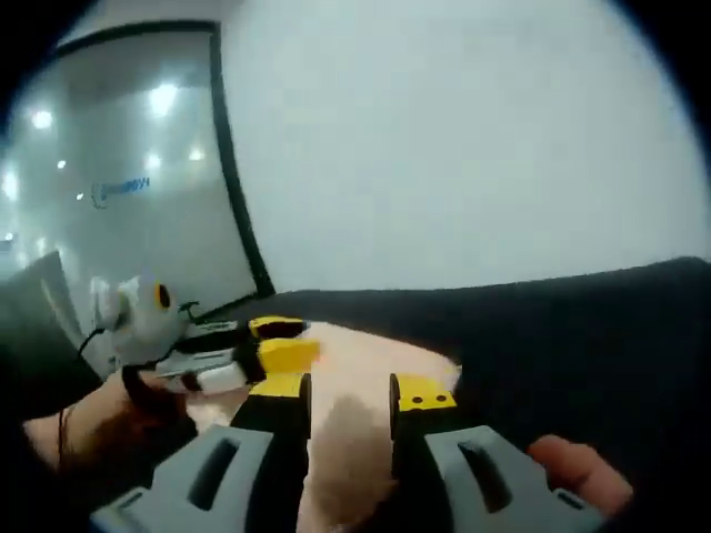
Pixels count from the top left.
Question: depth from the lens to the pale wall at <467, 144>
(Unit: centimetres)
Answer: approx. 30.6 centimetres

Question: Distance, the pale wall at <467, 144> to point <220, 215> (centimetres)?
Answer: approx. 83.5 centimetres

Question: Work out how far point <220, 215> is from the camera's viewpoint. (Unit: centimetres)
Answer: approx. 77.7 centimetres

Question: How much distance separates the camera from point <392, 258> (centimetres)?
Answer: approx. 47.8 centimetres

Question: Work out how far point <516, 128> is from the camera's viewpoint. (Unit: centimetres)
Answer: approx. 24.3 centimetres

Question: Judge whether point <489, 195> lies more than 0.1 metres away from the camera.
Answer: yes

